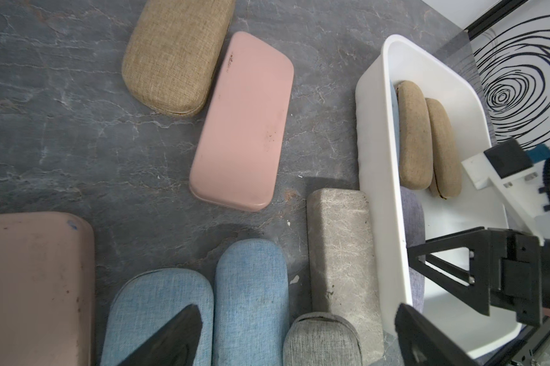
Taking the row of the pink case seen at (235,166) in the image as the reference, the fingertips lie below it.
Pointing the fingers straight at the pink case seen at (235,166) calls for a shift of 5.4cm to the left and 2.5cm up.
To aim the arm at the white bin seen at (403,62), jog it 14.8cm to the right and 10.5cm up.
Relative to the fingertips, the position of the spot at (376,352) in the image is lower.
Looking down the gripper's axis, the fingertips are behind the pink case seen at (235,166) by 10.5cm.
